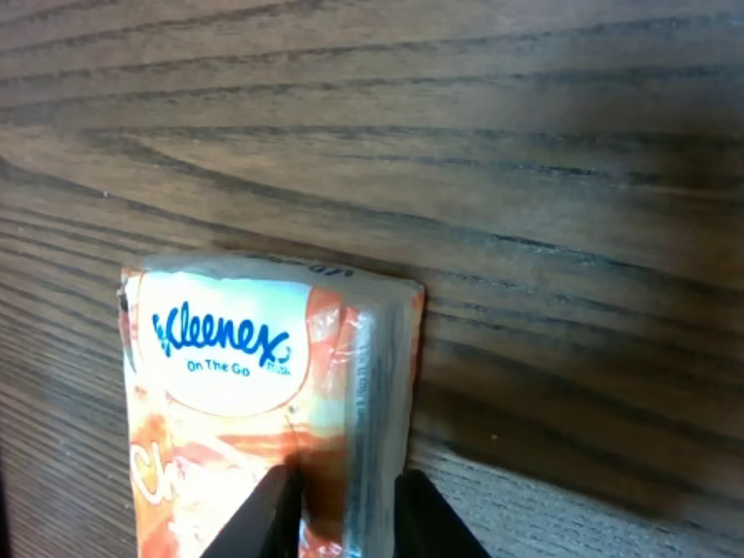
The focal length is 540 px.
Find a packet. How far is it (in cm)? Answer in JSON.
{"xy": [273, 338], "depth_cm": 8.8}
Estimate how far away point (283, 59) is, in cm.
10.4
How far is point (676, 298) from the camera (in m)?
0.082
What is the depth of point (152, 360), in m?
0.098
